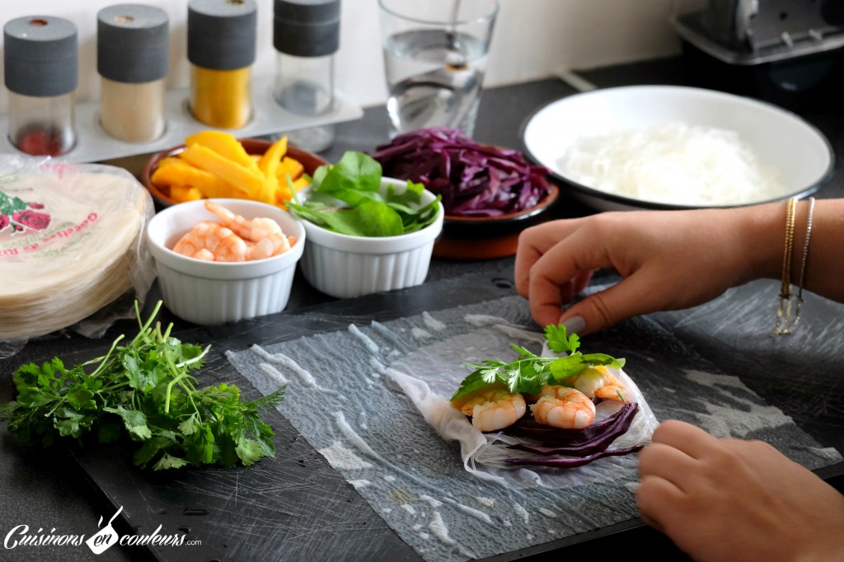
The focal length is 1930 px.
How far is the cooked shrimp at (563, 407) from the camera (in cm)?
112.7
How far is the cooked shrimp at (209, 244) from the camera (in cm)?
120.6
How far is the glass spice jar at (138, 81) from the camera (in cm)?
131.7
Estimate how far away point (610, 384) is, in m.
1.154
